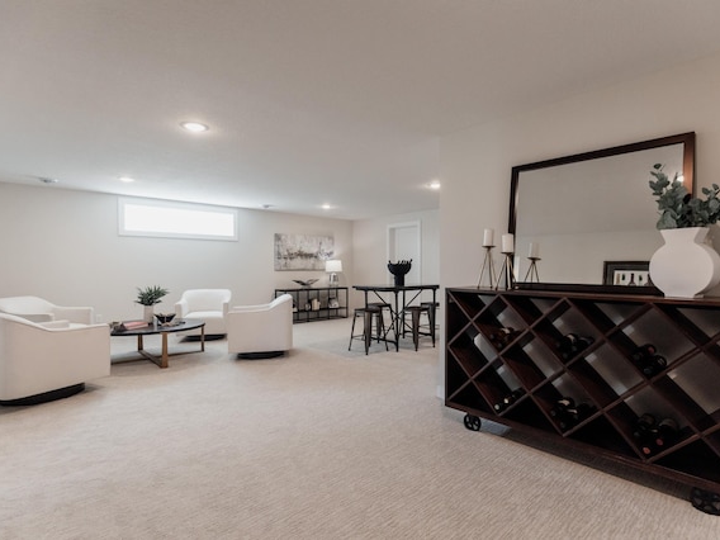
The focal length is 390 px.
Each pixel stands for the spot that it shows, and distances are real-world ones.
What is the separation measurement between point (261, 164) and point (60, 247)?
3.65 metres

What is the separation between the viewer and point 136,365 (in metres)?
4.45

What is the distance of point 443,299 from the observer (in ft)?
10.3

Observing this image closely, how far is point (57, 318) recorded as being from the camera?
502 cm

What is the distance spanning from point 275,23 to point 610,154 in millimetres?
2028

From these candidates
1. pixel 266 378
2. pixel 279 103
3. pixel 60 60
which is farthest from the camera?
pixel 266 378

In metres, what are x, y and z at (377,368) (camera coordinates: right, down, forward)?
(0.19, 1.08, 4.24)

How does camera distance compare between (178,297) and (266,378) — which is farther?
(178,297)

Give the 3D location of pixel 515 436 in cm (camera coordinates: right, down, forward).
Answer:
(103, 111, 253)

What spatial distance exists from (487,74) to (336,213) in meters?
6.13

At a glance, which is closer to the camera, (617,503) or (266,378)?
(617,503)

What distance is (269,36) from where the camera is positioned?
189 cm

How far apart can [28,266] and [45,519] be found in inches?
199

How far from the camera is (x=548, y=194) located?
2.60m

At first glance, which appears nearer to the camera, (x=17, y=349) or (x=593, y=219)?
(x=593, y=219)

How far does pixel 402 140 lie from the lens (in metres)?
3.43

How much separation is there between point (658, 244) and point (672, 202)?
0.34 metres

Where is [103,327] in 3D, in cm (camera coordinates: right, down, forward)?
(-234, 53, 359)

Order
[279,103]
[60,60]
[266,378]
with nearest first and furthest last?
[60,60] < [279,103] < [266,378]

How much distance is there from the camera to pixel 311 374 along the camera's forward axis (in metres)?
4.00

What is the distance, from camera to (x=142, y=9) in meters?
1.70

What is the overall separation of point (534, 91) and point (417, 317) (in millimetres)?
3307

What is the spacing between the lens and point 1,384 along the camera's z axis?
9.89 feet
